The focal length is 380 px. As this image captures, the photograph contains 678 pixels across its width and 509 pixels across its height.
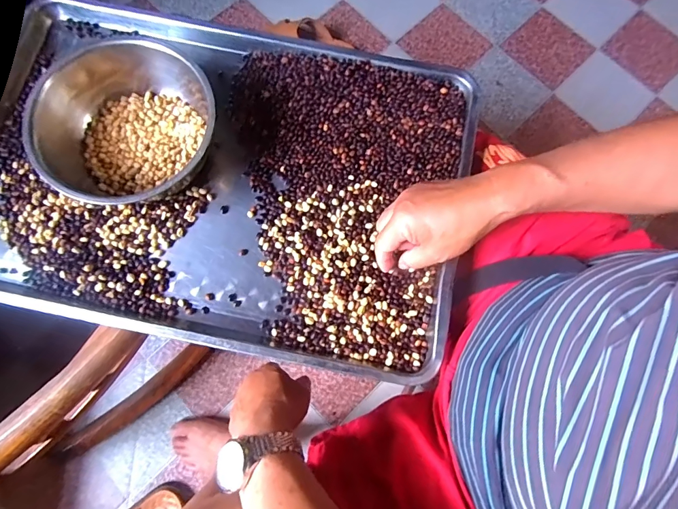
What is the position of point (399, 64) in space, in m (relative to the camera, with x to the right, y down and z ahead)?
(0.077, -0.241, 0.482)

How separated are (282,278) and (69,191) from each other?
0.231m

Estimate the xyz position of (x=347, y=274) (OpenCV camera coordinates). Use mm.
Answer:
(10, 23, 430)

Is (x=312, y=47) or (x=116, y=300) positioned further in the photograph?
(x=312, y=47)

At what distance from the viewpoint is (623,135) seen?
1.114 feet

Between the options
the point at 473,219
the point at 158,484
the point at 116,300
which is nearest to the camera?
the point at 473,219

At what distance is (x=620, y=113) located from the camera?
1.052m

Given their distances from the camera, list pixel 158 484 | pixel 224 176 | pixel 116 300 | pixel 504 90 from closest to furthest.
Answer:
pixel 116 300 → pixel 224 176 → pixel 158 484 → pixel 504 90

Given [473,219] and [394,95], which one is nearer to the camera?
[473,219]

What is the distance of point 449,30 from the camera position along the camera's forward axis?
101.3 centimetres

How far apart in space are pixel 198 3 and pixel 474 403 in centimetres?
115.4

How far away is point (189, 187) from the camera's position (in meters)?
0.458

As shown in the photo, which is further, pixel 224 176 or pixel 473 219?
pixel 224 176

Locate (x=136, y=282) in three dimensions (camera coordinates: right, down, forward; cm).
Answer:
(-22.8, 3.1, 42.7)

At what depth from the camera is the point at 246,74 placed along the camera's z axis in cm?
49.4

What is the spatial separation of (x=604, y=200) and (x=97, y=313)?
522mm

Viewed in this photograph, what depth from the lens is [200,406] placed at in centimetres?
78.2

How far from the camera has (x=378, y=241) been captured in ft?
1.317

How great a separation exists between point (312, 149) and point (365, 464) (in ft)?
1.207

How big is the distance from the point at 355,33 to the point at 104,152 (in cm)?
76.9

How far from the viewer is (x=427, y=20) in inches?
40.25

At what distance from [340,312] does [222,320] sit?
0.439 feet

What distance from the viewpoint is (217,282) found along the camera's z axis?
44.1 centimetres
